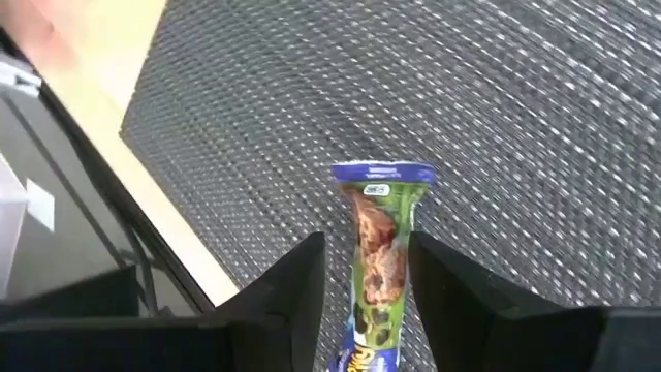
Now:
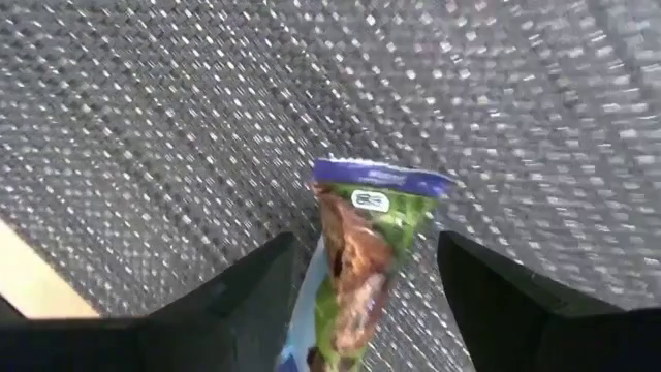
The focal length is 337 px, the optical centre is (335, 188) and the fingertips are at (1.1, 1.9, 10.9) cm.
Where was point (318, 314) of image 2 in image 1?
[355, 273]
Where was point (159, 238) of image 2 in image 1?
[259, 227]
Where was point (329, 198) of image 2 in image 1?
[350, 191]
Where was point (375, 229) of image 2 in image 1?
[380, 209]
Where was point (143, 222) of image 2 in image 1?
[249, 217]
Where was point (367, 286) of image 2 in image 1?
[380, 250]
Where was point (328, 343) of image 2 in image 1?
[362, 296]
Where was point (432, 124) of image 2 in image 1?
[424, 131]
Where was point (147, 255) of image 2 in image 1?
[254, 240]
